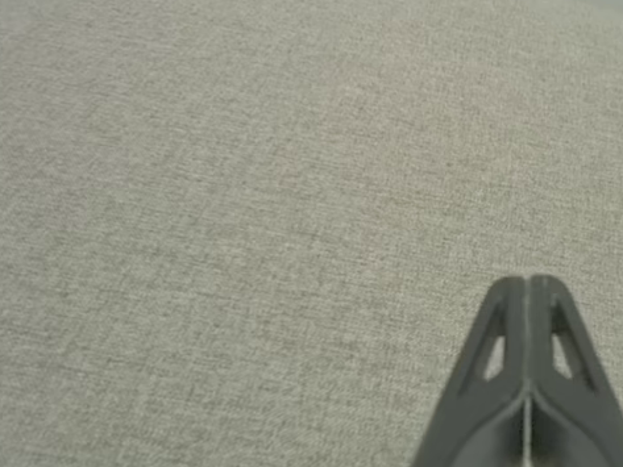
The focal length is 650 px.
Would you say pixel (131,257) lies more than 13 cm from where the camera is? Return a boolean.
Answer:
true
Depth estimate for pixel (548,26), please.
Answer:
32.5 cm
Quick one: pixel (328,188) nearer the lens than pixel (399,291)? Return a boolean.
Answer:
false
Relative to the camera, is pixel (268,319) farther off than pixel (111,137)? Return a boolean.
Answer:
false
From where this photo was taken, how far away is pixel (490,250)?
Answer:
20.2 cm
